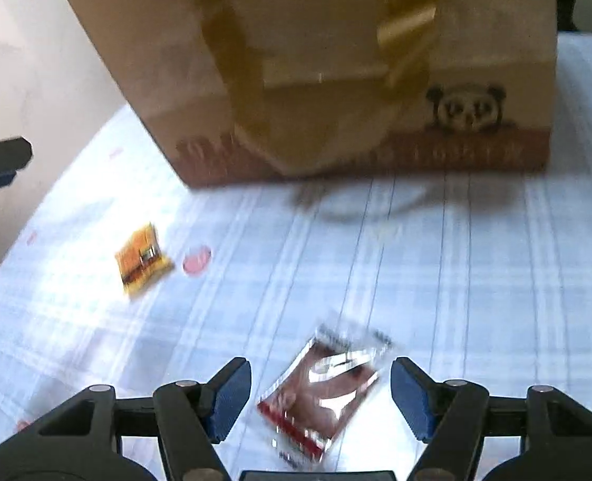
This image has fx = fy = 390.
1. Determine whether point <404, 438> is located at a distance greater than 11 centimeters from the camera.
yep
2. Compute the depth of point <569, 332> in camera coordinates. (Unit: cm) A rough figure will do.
15 centimeters
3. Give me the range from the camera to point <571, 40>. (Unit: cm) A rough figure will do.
32 centimeters
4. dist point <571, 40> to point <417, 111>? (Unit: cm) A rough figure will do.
30 centimeters
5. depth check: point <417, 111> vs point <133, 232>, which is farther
point <133, 232>
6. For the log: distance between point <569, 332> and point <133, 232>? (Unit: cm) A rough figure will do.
34 centimeters
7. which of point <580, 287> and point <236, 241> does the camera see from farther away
point <236, 241>
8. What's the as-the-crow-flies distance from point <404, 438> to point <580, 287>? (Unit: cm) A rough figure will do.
12 centimeters
